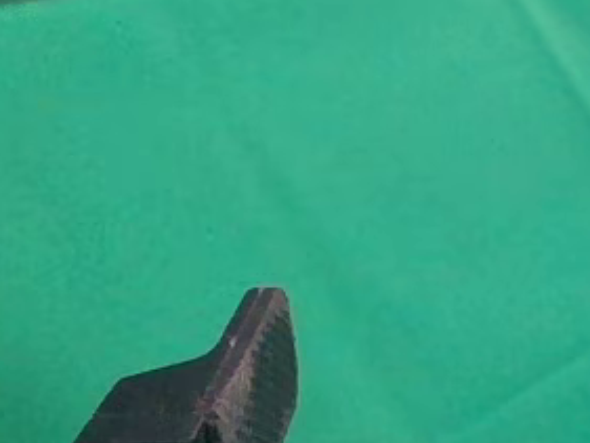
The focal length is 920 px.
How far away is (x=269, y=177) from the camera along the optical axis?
569 millimetres

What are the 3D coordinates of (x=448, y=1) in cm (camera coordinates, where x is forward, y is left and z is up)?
(67.2, -11.3, 16.2)

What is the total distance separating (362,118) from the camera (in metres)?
0.60

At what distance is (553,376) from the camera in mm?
567

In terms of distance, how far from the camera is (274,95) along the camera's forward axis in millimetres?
591

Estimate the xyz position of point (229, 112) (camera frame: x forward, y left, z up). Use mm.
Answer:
(578, 35, 65)

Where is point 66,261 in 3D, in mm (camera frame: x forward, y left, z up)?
(514, 113, -22)

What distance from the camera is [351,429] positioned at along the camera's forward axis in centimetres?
52.4

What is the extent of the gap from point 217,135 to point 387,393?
0.598ft

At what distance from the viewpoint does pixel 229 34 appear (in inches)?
23.60

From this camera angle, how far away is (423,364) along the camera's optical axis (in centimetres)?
55.0

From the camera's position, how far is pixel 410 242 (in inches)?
22.84

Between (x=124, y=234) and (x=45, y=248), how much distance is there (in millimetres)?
40

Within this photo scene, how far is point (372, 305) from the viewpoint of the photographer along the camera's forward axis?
557 millimetres

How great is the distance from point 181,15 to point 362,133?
0.13 metres
